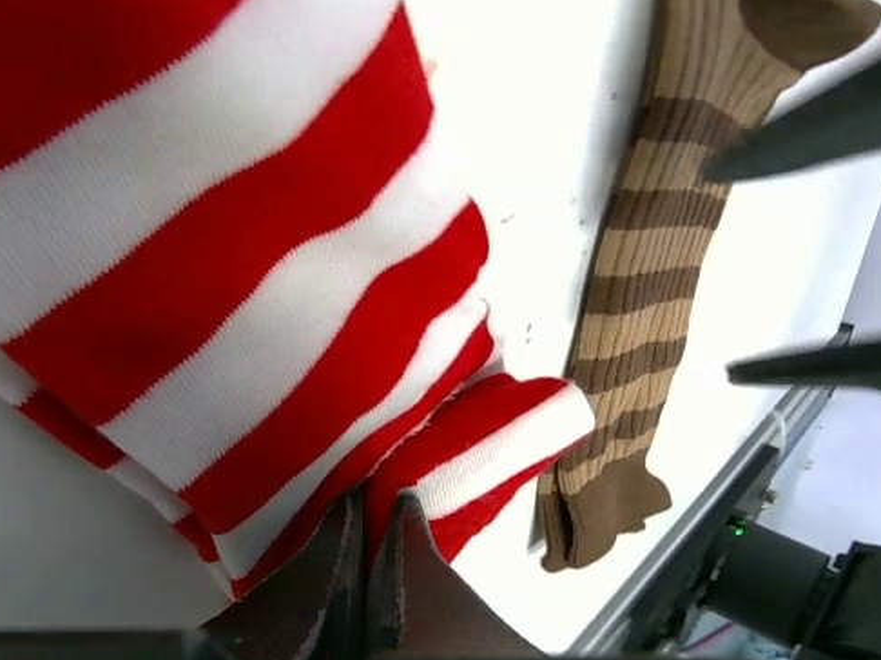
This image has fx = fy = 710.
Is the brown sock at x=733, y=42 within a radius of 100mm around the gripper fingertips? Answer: no
